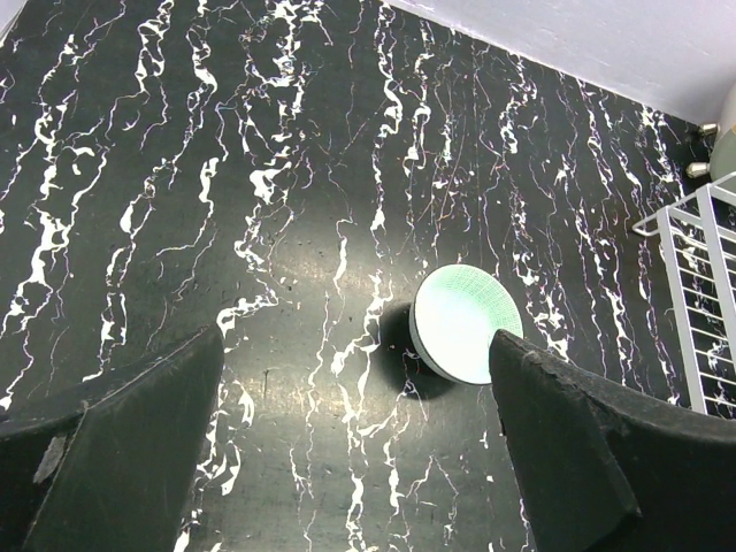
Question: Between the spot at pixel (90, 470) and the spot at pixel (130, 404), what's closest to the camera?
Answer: I'd say the spot at pixel (90, 470).

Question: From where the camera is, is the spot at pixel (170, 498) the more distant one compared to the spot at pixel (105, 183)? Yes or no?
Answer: no

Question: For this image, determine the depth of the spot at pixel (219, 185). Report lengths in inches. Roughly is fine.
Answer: Around 17 inches.

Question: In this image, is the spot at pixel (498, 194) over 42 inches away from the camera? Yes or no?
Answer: no

